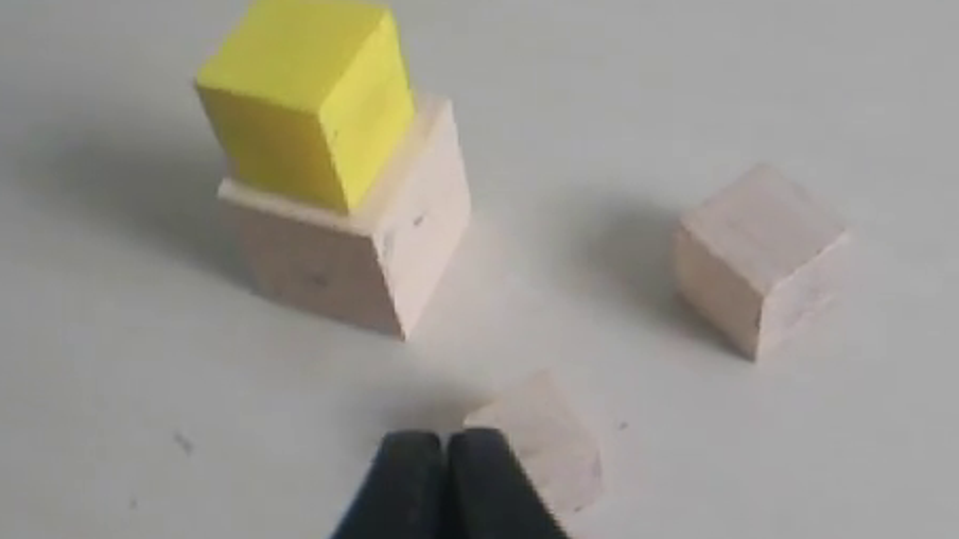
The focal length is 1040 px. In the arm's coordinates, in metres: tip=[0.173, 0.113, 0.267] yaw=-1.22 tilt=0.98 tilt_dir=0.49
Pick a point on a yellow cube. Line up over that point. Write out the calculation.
Yellow cube: pixel (304, 94)
Spot straight below the gripper: below the picture
Error right in the picture ≈ -0.084 m
Error up in the picture ≈ 0.225 m
Picture right, in the arm's axes = (cos(yaw), sin(yaw)) = (cos(-1.22), sin(-1.22)) = (0.344, -0.939)
Picture up, in the arm's axes = (-sin(yaw), cos(yaw)) = (0.939, 0.344)
Move = error right · picture right + error up · picture up = -0.084 · (0.344, -0.939) + 0.225 · (0.939, 0.344) = (0.182, 0.156) m
Target = tip + move = (0.173, 0.113) + (0.182, 0.156) = (0.355, 0.269) m
Length of the move = √(0.182² + 0.156²) = 0.240 m
Lined up to begin with (within 0.02 m)? 0.240 ≥ 0.02, so no
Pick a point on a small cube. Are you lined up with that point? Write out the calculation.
Small cube: pixel (762, 247)
Spot straight below the gripper: below the picture
Error right in the picture ≈ 0.087 m
Error up in the picture ≈ 0.193 m
Picture right, in the arm's axes = (cos(yaw), sin(yaw)) = (cos(-1.22), sin(-1.22)) = (0.344, -0.939)
Picture up, in the arm's axes = (-sin(yaw), cos(yaw)) = (0.939, 0.344)
Move = error right · picture right + error up · picture up = 0.087 · (0.344, -0.939) + 0.193 · (0.939, 0.344) = (0.211, -0.015) m
Target = tip + move = (0.173, 0.113) + (0.211, -0.015) = (0.384, 0.098) m
Length of the move = √(0.211² + (-0.015)²) = 0.212 m
Lined up (within 0.02 m)? 0.212 ≥ 0.02, so no
